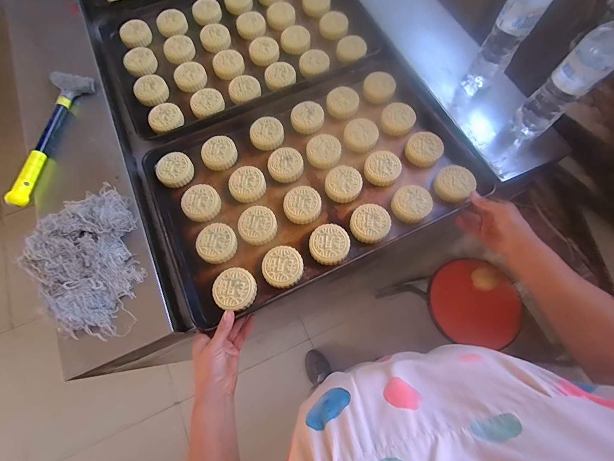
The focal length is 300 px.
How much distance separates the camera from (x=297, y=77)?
0.70m

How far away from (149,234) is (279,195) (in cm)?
25.7

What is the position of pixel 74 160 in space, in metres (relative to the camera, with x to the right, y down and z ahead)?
(-0.471, -0.141, 0.604)

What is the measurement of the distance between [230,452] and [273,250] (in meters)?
0.29

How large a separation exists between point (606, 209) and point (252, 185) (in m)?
0.81

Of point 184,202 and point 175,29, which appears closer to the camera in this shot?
point 184,202

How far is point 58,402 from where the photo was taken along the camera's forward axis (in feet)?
4.46

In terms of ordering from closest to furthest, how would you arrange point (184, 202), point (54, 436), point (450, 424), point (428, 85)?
point (450, 424) < point (184, 202) < point (428, 85) < point (54, 436)

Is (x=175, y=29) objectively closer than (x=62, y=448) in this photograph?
Yes

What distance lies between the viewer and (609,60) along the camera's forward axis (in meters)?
0.44

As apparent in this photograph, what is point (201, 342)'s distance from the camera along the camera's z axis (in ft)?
1.50

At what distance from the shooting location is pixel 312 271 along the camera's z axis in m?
0.54

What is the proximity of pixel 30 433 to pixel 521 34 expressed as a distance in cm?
209.4

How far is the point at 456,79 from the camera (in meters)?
0.65

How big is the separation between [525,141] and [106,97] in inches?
34.80

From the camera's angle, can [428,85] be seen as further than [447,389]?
Yes

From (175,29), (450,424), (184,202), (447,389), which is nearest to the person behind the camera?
(450,424)

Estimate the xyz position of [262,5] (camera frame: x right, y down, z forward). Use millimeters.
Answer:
(-122, -606, 805)

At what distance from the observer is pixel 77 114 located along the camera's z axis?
2.110 feet

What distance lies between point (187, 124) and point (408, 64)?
52.2 cm

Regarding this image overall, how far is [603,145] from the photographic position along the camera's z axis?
636 mm

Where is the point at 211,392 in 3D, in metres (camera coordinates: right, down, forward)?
(-0.135, 0.228, 0.421)

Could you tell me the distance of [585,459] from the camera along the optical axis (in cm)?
18.5
